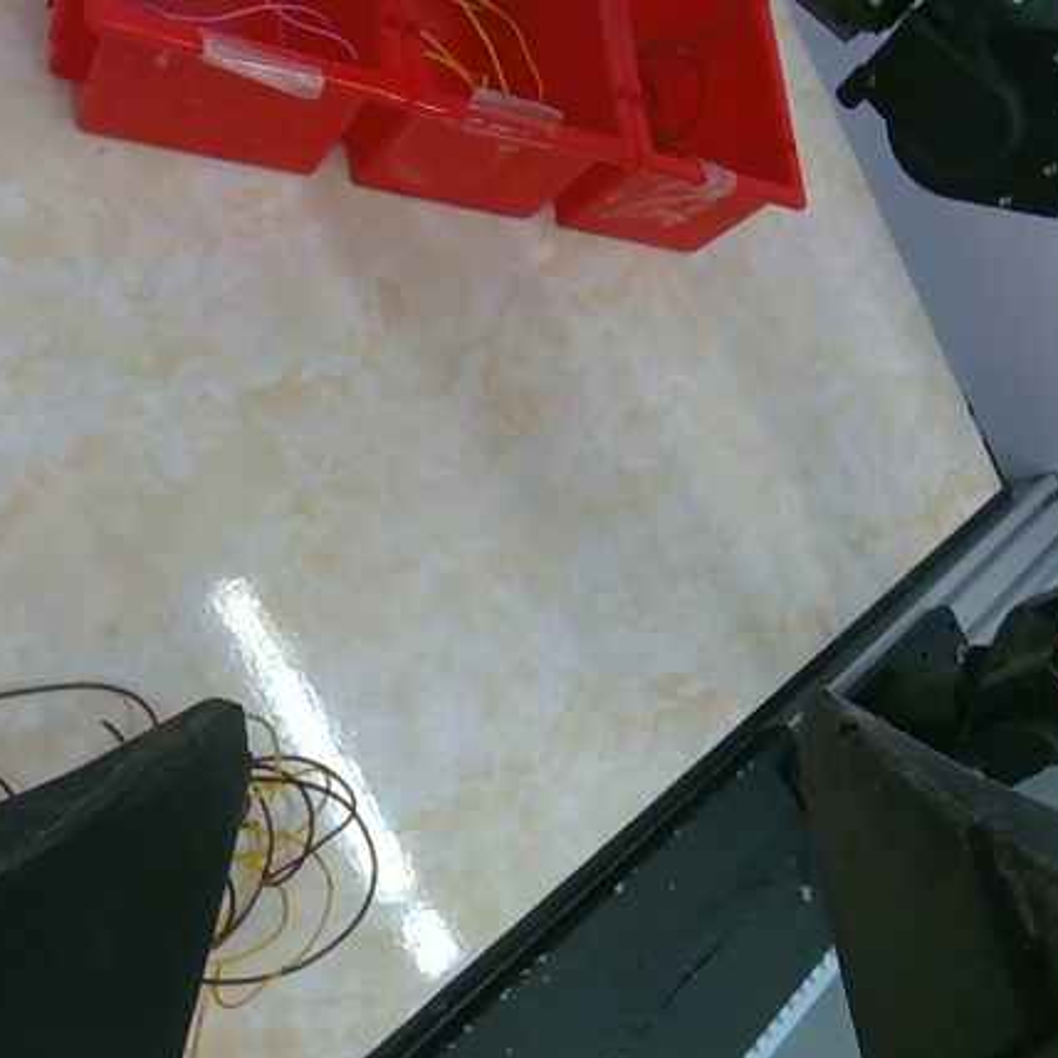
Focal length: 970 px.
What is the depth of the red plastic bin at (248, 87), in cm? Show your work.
Real size ≈ 12.3 cm
Edge pixels: (77, 86), (404, 86)
Size in pixels = 404 - 77 = 327 px
Depth = focal length · real size / size in pixels = 970 · 12.3 / 327 = 36.5 cm
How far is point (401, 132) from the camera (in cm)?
41.0
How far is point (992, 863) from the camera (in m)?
0.086
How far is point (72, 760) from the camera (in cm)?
34.6
